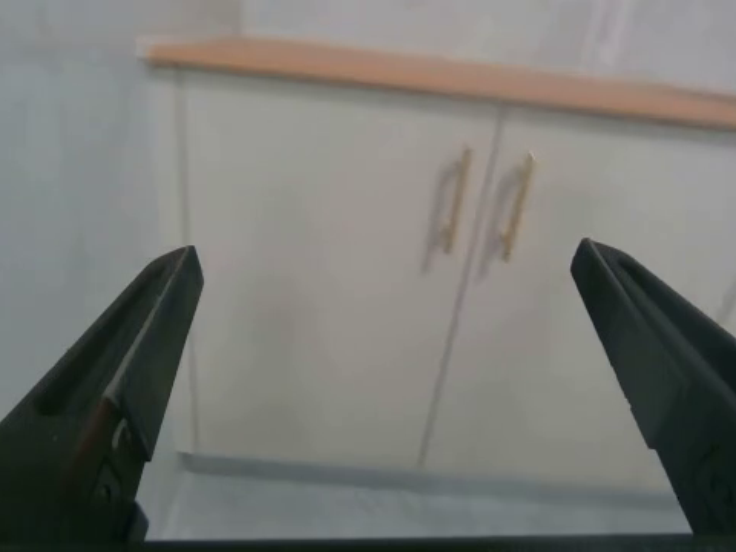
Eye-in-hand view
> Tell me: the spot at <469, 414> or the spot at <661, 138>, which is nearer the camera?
the spot at <661, 138>
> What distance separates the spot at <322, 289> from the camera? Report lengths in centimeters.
~72 cm
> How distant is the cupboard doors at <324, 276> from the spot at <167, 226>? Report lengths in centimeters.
~22 cm
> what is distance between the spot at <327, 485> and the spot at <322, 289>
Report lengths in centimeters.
~47 cm
